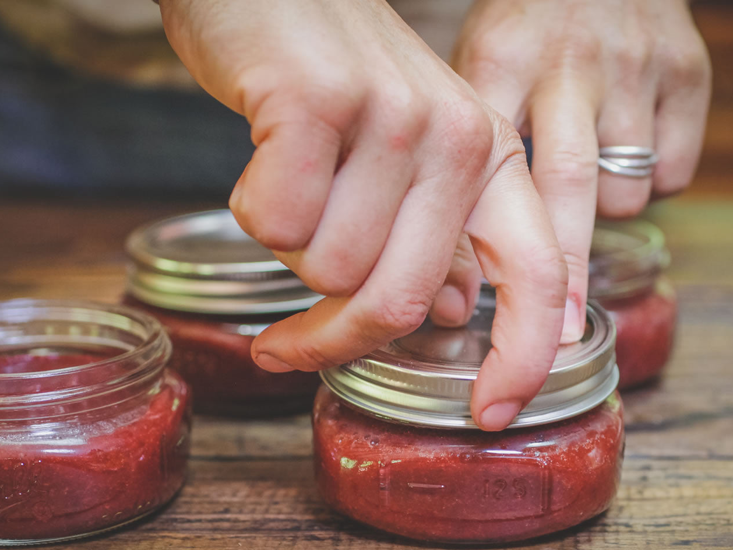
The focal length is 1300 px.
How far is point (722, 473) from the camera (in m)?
0.435
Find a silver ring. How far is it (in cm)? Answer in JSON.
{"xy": [627, 160], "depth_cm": 46.4}
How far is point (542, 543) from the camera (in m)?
0.389
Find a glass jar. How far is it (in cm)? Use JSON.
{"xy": [454, 461], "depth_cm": 37.7}
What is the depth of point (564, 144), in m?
0.426
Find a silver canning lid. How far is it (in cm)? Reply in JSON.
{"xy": [455, 365], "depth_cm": 39.4}
